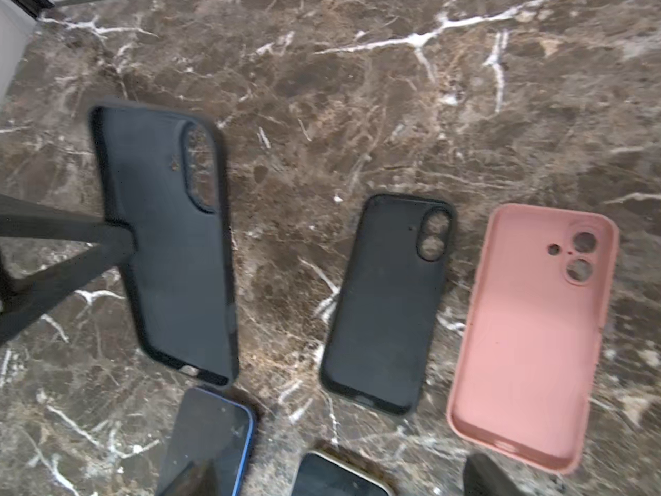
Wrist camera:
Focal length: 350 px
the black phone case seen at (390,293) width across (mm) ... 73
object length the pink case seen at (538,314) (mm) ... 152
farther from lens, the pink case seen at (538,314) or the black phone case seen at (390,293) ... black phone case
